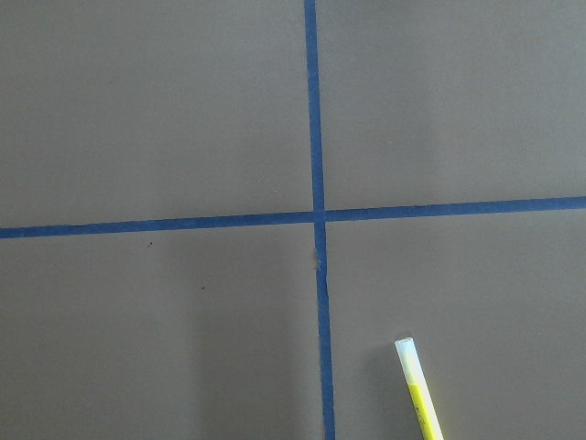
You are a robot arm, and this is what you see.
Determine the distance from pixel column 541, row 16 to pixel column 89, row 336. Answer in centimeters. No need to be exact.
Approximately 50 cm.

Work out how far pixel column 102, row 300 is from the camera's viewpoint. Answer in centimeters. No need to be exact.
I'd estimate 40 cm.

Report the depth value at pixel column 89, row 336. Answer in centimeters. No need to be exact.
I'd estimate 40 cm.

